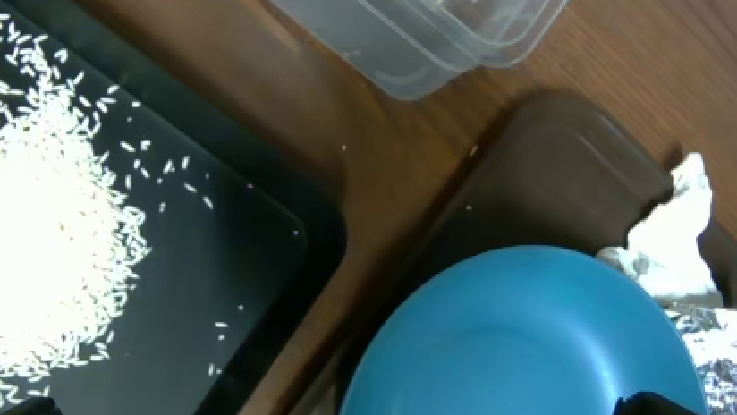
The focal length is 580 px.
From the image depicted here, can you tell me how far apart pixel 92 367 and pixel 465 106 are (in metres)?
0.24

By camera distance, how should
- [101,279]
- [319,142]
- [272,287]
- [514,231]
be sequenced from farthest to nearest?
[514,231] > [319,142] > [272,287] > [101,279]

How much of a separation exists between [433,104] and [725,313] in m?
0.20

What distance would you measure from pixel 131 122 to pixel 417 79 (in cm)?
14.4

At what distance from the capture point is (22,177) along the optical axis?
25.9cm

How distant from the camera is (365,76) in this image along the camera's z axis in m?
0.32

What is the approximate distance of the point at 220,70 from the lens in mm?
297

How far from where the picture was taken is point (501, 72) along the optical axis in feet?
1.15

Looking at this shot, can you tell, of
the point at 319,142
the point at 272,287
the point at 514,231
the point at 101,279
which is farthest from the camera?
the point at 514,231

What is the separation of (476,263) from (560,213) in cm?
8.6

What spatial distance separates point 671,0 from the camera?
15.83 inches

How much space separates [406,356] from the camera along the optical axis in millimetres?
295

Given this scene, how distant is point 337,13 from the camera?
11.22 inches

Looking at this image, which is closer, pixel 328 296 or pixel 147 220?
pixel 147 220

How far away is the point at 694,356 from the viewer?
1.071ft

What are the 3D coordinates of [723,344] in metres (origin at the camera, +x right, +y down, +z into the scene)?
(0.195, 0.076, 0.326)

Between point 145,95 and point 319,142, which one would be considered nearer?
point 145,95

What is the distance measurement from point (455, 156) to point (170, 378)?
0.627 feet

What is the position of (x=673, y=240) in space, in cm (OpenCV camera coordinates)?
(18.0, 2.0, 35.1)

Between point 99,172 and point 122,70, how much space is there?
5.0 cm

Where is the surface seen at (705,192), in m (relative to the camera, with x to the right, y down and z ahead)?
(0.199, -0.009, 0.353)

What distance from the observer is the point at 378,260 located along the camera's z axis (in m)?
0.31

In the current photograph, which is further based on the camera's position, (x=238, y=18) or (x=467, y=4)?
(x=467, y=4)
